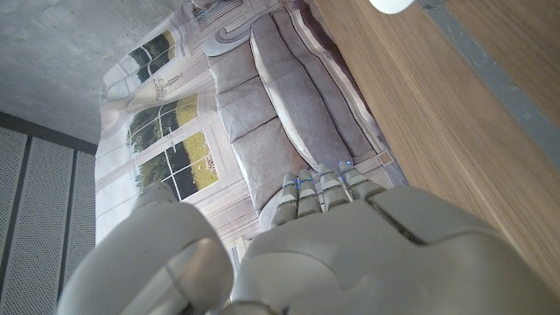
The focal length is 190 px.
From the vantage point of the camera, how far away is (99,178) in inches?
25.26

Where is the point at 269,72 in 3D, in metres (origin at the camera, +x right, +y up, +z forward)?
(-0.020, 0.258, 0.601)

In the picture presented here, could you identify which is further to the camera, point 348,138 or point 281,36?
point 281,36

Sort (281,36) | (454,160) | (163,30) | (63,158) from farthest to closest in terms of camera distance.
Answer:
(63,158) → (163,30) → (281,36) → (454,160)

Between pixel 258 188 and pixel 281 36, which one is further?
pixel 281 36

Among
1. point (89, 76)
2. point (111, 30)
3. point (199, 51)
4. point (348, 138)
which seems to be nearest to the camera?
point (348, 138)

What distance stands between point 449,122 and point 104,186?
0.859m

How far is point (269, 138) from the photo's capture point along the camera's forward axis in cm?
52.0

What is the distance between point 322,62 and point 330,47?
57 millimetres

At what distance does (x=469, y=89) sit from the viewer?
7.71 inches

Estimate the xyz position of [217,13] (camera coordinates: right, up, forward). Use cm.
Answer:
(-21.8, 51.0, 72.3)

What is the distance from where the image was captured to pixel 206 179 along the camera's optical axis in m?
0.543

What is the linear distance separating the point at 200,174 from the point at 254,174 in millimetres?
158

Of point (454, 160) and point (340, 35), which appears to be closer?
point (454, 160)

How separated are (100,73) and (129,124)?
0.601 m

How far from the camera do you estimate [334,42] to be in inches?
22.31

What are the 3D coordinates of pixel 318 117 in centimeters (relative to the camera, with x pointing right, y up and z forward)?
(11.0, 10.8, 50.3)

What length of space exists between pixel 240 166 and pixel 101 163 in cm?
52.2

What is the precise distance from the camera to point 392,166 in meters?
0.427

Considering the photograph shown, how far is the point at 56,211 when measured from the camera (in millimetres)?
1077

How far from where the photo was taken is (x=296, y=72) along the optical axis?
0.557 metres

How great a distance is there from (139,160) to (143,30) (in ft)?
2.122

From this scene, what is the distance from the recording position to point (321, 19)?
602 millimetres
